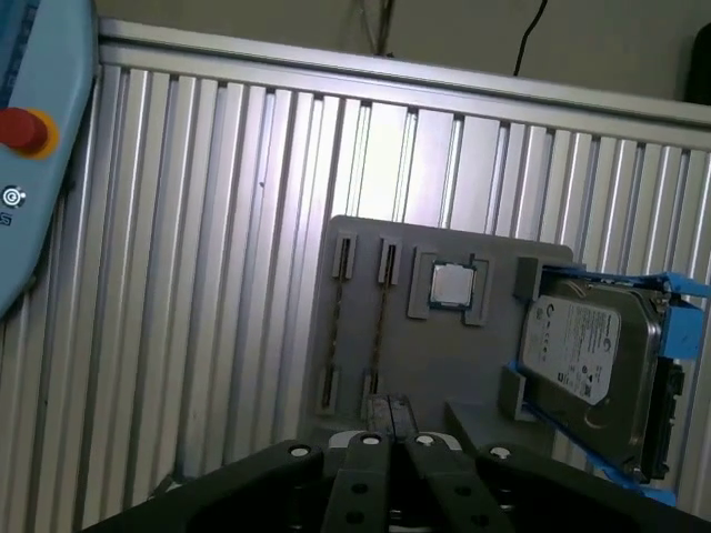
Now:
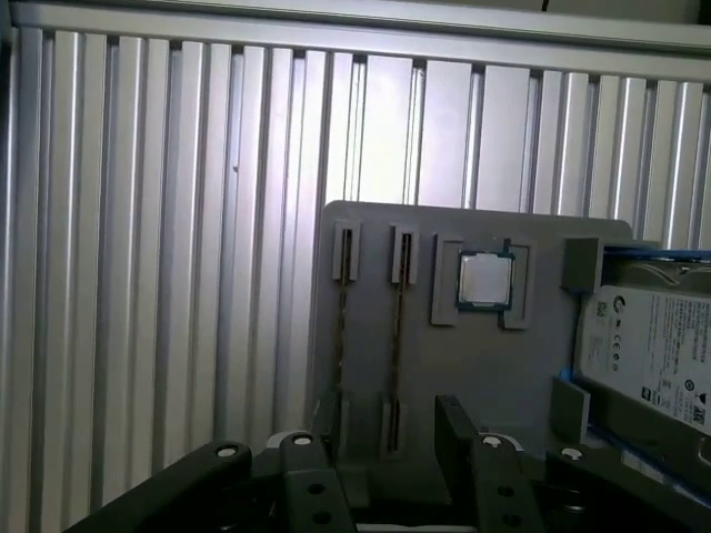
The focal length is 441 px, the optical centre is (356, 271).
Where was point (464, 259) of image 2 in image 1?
[437, 267]
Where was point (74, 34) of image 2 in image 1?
[145, 72]
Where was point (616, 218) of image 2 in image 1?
[561, 242]
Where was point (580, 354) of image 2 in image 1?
[523, 349]
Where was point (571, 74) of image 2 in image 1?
[532, 127]
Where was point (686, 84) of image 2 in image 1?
[623, 141]
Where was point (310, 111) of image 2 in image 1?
[324, 143]
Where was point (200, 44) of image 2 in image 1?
[241, 86]
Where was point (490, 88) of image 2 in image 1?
[467, 133]
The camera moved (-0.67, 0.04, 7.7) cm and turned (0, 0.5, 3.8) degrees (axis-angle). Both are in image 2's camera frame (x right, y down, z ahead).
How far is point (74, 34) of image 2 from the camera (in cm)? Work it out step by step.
Same point in image 1: (145, 72)
Lens distortion: small
With the camera's turn undone = (145, 72) rotated by (0, -0.5, -3.8) degrees = (127, 86)
Parallax in x = 127 - 74 = 53 px
Pixels from centre = 127 - 356 = -229 px
Depth = (focal length * move right - pixels from centre * move ahead) / parallax = (441 * (-0.67) - (-229) * 7.7) / 53 = (-295.47 - (-1763.3)) / 53 = 1467.83 / 53 = 27.7 cm
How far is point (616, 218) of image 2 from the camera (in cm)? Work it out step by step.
Same point in image 1: (561, 242)
Lens distortion: small
With the camera's turn undone = (561, 242) rotated by (0, -0.5, -3.8) degrees = (554, 229)
Parallax in x = 554 - 616 = -62 px
Pixels from centre = 554 - 356 = 198 px
Depth = (focal length * move right - pixels from centre * move ahead) / parallax = (441 * (-0.67) - 198 * 7.7) / (-62) = (-295.47 - 1524.6) / (-62) = -1820.07 / (-62) = 29.4 cm
